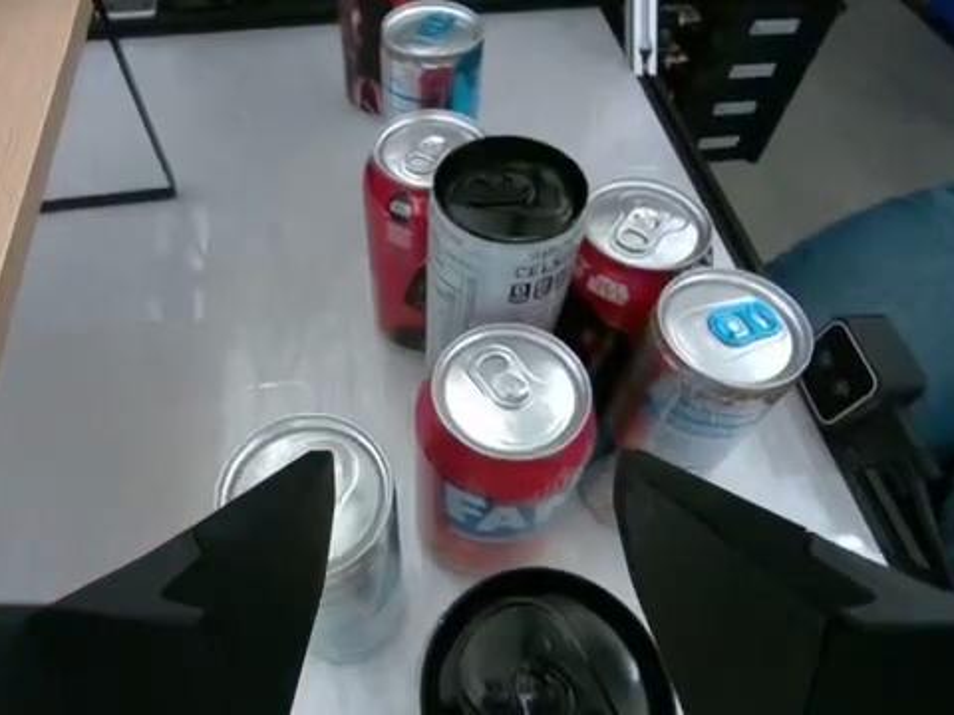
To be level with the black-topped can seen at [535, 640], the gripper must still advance 0.7 in.
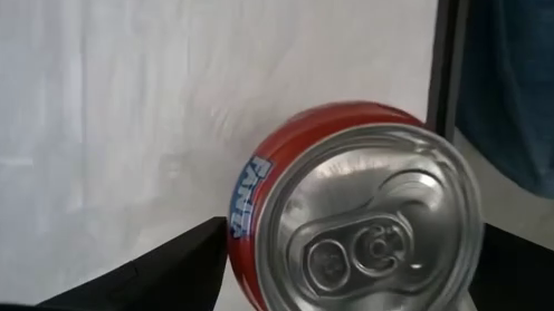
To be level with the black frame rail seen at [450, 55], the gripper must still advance 4.8 in.
